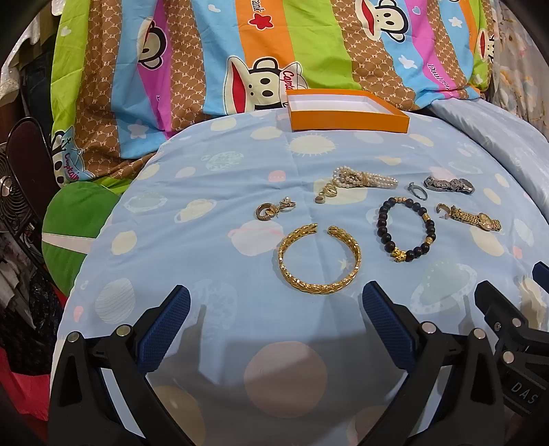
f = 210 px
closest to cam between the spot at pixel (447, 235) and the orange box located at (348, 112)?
The spot at pixel (447, 235).
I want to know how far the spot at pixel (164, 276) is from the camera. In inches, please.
6.0 inches.
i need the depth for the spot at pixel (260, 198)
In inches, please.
8.1 inches.
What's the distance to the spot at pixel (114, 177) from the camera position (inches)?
16.6 inches.
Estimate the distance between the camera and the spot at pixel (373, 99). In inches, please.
15.1 inches.
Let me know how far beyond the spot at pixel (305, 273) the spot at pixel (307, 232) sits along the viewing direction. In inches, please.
1.0 inches.
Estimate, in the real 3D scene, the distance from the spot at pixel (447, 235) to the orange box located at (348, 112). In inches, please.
9.2 inches.
